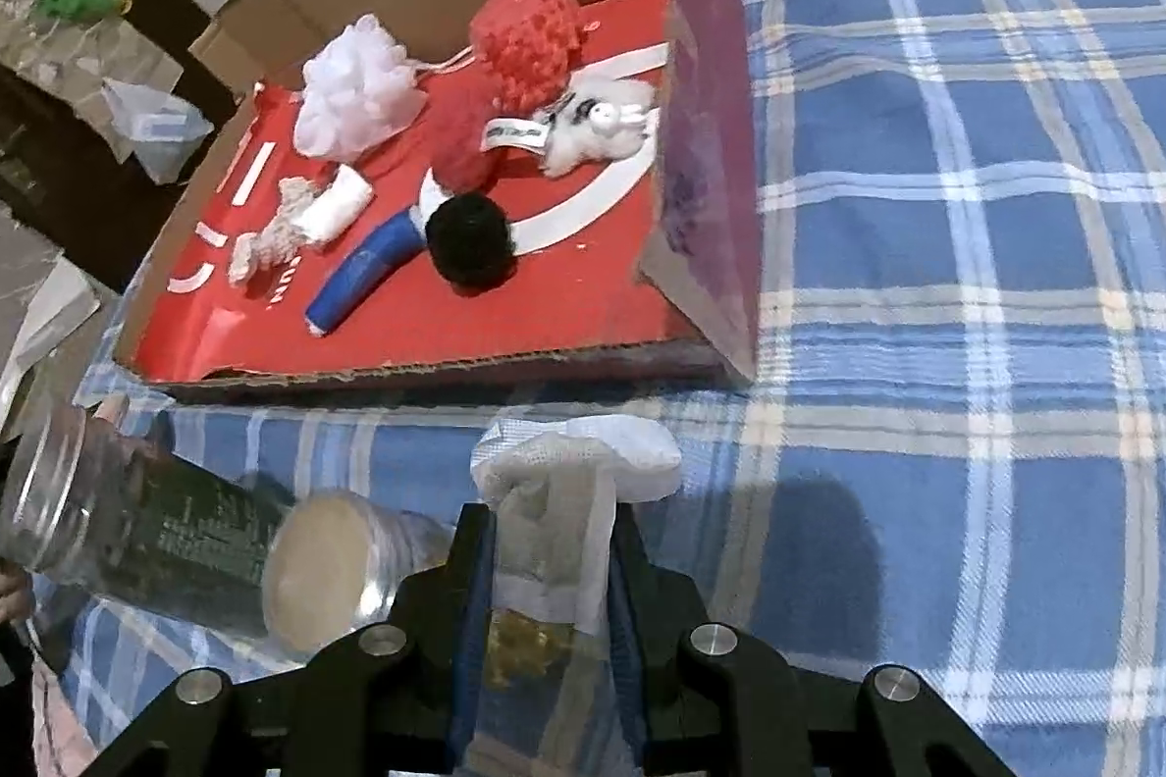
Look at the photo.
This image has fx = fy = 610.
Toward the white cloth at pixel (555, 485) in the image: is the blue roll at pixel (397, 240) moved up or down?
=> down
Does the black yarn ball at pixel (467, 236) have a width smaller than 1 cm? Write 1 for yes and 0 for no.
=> 0
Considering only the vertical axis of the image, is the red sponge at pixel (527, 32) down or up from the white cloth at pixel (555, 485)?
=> up
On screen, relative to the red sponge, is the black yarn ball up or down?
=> down
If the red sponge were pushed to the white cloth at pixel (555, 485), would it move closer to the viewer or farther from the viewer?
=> closer
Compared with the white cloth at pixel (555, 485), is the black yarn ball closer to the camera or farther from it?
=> farther
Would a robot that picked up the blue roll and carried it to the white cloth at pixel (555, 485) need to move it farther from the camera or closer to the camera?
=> closer
